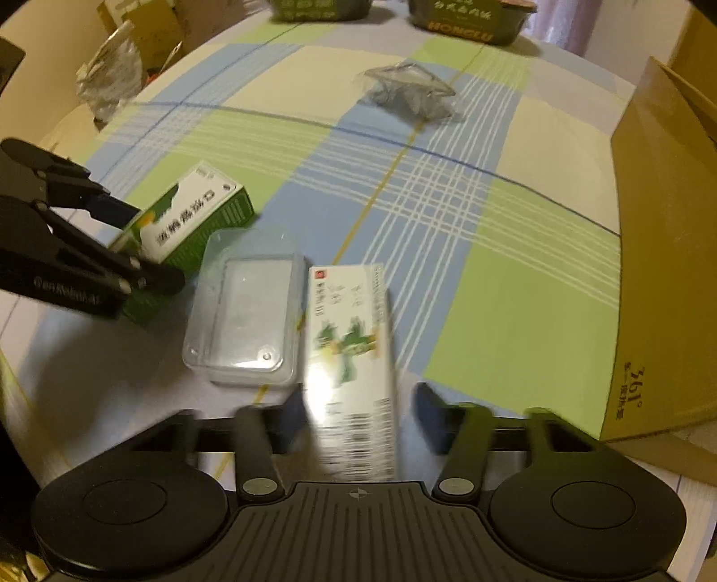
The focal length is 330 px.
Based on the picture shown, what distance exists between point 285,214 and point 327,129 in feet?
0.334

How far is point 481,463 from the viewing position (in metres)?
0.065

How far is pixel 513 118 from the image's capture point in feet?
0.889

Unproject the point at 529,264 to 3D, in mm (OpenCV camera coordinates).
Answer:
(116, -31, 203)

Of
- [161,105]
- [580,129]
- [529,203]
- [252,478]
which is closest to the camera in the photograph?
[252,478]

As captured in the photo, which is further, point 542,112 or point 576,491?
point 542,112

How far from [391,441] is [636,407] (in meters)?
0.138

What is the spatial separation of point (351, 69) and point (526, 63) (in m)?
0.259

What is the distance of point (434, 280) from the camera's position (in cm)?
20.0

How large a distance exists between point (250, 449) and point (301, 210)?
18.5 centimetres

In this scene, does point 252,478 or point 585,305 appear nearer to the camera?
point 252,478

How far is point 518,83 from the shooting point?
30.4 centimetres

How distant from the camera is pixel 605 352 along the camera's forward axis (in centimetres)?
17.6

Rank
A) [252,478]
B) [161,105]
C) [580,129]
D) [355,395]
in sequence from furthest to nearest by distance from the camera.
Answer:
[161,105] → [580,129] → [355,395] → [252,478]

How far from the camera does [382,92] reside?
0.258m

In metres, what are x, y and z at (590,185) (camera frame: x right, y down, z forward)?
(0.212, -0.114, 0.236)

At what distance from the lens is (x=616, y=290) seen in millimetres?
194

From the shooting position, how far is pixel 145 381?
17.7 cm

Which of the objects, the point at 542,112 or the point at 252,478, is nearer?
the point at 252,478

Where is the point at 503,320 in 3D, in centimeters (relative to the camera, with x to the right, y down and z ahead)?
(8.7, 0.6, 18.8)

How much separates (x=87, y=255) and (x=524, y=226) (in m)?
0.266

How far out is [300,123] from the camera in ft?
0.882

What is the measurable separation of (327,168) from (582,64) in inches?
20.83
